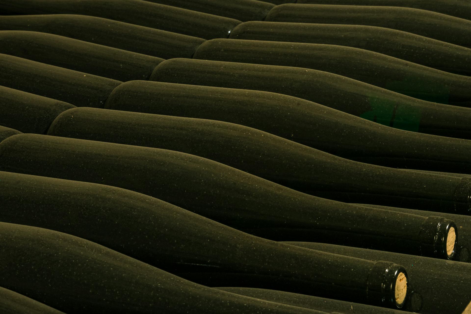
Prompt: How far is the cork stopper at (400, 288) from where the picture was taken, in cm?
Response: 55.6

